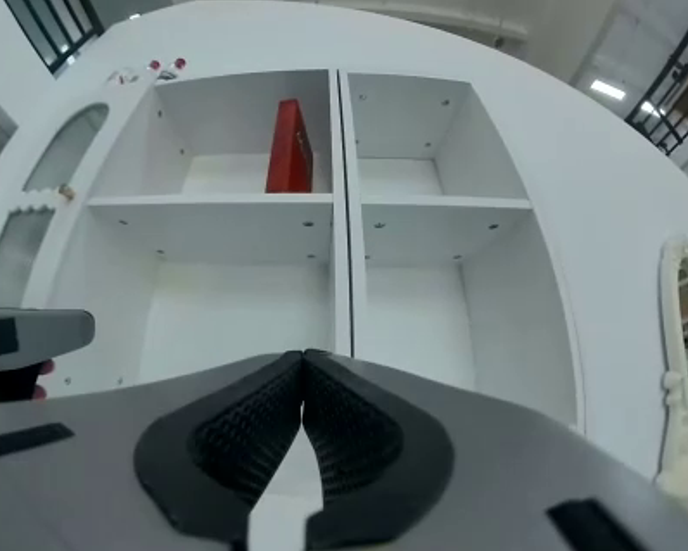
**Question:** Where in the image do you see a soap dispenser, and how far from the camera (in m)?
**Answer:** no soap dispenser visible

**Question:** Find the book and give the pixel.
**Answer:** (291, 147)

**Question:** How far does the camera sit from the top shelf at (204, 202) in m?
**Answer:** 0.304

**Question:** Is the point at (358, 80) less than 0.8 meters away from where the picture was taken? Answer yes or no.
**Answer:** yes

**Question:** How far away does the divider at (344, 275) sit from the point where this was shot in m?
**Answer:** 0.291

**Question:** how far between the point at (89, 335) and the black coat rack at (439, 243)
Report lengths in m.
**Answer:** not visible

